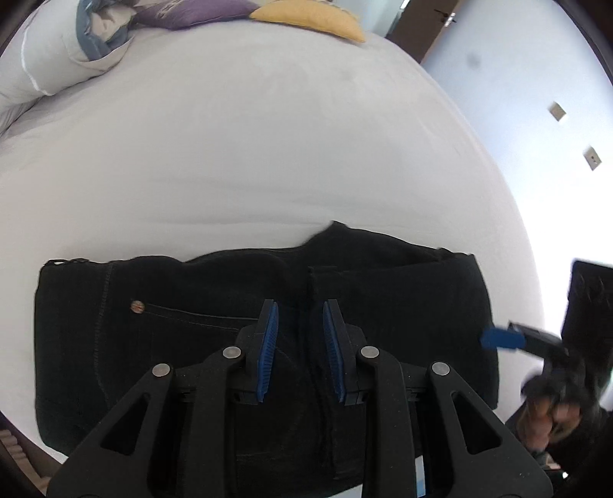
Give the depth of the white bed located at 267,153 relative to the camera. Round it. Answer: 27 cm.
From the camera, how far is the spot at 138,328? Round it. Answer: 15 cm.
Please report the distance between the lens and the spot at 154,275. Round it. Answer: 17 cm.
